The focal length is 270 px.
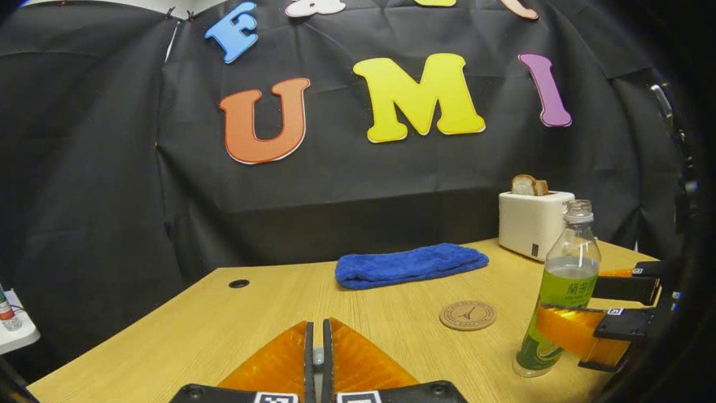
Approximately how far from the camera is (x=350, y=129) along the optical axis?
735 mm

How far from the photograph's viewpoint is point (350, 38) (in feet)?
2.378

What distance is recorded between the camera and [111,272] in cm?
50.5

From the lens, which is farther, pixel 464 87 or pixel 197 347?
pixel 464 87

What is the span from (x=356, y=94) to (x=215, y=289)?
0.735 metres

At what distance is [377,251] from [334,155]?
1.104 feet

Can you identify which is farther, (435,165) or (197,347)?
(435,165)

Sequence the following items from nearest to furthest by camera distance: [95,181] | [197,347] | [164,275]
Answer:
[197,347] → [95,181] → [164,275]

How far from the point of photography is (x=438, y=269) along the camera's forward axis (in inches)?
20.95

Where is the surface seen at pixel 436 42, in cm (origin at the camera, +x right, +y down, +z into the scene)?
(28.3, -58.6, 67.8)

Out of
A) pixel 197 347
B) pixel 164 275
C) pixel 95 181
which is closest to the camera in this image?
pixel 197 347

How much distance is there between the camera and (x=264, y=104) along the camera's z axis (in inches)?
30.27

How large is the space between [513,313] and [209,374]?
445mm

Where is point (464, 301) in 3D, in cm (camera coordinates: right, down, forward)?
(19.0, 18.7, 38.9)

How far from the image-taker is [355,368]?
0.295 ft

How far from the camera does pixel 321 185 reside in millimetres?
736

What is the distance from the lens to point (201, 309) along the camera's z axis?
414mm

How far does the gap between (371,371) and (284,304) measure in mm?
425

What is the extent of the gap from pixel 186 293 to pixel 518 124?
3.477 feet

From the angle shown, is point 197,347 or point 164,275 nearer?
point 197,347

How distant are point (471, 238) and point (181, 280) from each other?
3.298 ft

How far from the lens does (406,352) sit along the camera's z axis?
0.908 ft

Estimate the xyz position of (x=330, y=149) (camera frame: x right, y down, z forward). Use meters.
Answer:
(-0.076, -0.172, 0.738)
